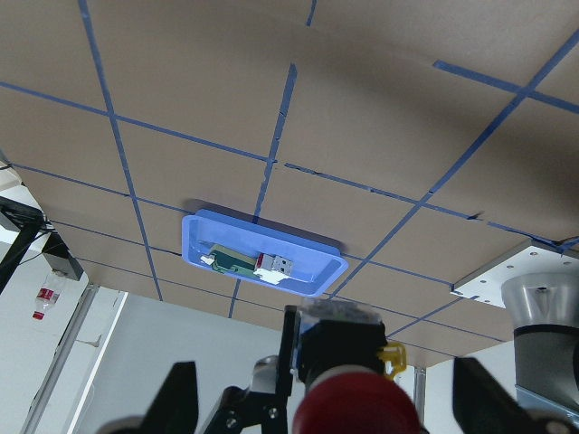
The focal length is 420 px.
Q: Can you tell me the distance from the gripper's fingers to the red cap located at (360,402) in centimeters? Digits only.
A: 2.4
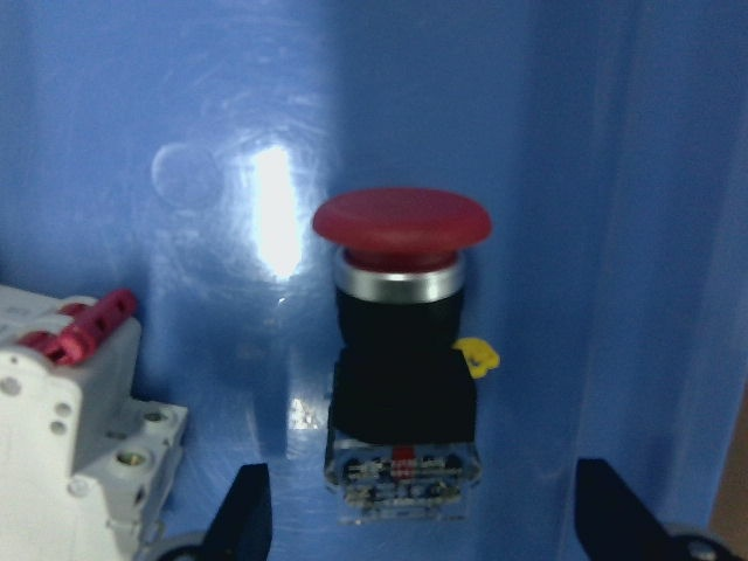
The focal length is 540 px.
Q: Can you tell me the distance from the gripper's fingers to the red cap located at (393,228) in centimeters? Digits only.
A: 8.6
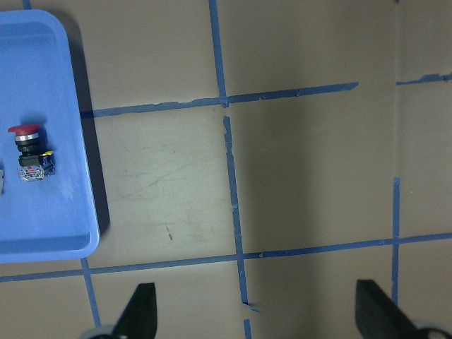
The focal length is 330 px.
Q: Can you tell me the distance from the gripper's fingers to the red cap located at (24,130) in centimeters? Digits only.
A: 39.9
